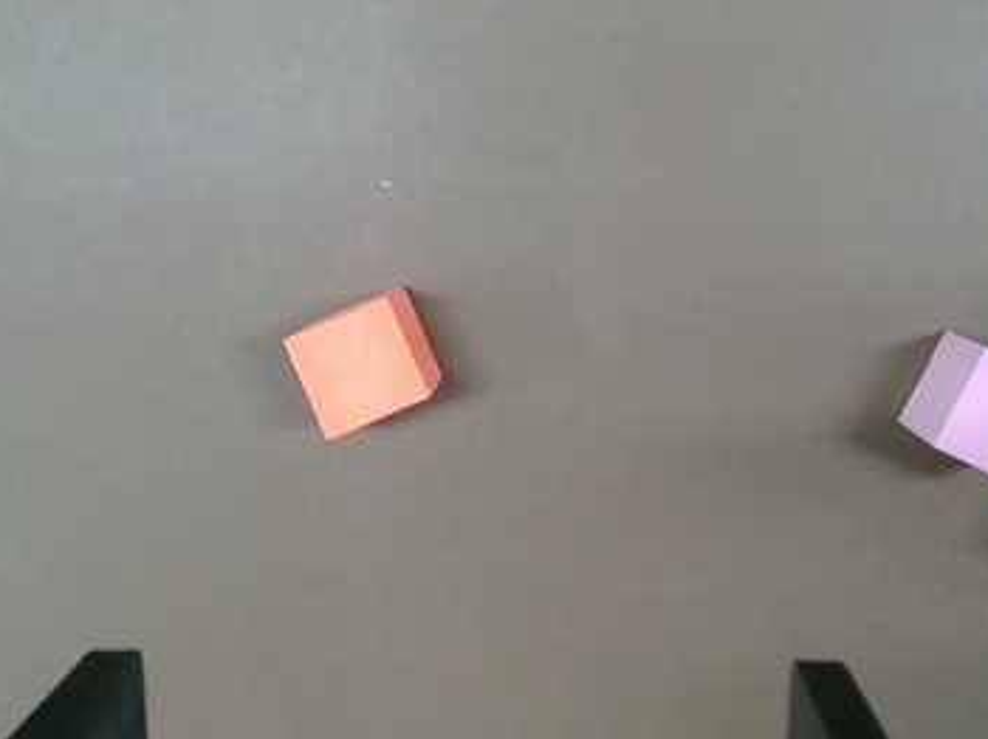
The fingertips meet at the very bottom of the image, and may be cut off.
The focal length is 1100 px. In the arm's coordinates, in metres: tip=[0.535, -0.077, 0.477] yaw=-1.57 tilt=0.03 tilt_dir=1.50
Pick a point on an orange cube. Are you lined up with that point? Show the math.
Orange cube: pixel (359, 365)
Going straight down, the gripper lands at: (546, 337)
Error right in the picture ~ -0.099 m
Error up in the picture ~ -0.006 m
Picture right, in the arm's axes = (cos(yaw), sin(yaw)) = (cos(-1.57), sin(-1.57)) = (0.001, -1.000)
Picture up, in the arm's axes = (-sin(yaw), cos(yaw)) = (1.000, 0.001)
Move = error right * picture right + error up * picture up = -0.099 * (0.001, -1.000) + (-0.006) * (1.000, 0.001) = (-0.006, 0.099) m
Target = tip + move = (0.535, -0.077) + (-0.006, 0.099) = (0.529, 0.022) m
Distance to move = sqrt((-0.006)**2 + 0.099**2) = 0.099 m
Lined up (within 0.02 m)? 0.099 >= 0.02, so no
